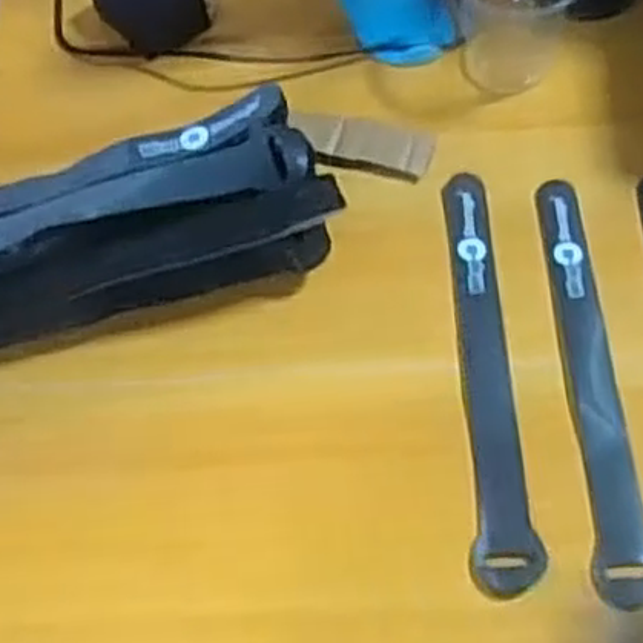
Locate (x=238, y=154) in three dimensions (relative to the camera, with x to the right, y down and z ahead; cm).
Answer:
(-3.6, -7.3, 46.0)

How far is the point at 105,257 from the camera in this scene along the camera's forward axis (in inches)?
18.34

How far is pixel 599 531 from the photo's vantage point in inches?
16.86

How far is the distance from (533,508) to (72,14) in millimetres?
403

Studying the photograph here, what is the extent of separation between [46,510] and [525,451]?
7.83 inches

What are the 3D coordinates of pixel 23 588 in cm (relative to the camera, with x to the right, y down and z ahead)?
(-11.7, 10.4, 43.5)

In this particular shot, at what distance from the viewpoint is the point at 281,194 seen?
46.3 cm

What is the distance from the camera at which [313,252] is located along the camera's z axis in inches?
19.37

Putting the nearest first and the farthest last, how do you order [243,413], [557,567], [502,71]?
[557,567] < [243,413] < [502,71]

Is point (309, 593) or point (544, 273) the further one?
point (544, 273)

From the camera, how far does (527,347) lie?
1.561 ft

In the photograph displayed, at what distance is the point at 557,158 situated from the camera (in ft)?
1.753

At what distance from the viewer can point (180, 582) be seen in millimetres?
436

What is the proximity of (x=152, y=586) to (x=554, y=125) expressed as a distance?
0.303m

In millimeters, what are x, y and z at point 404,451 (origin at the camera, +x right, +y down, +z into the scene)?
(35, 54, 455)

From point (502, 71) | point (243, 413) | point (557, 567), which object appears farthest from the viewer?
point (502, 71)

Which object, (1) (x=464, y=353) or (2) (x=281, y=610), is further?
(1) (x=464, y=353)

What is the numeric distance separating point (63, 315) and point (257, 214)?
3.84 inches

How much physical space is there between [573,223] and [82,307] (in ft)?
0.769

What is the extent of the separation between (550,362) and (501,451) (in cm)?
4.9

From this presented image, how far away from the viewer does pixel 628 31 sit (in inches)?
22.74

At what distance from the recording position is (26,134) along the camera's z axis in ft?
1.887

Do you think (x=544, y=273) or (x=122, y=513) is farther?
(x=544, y=273)
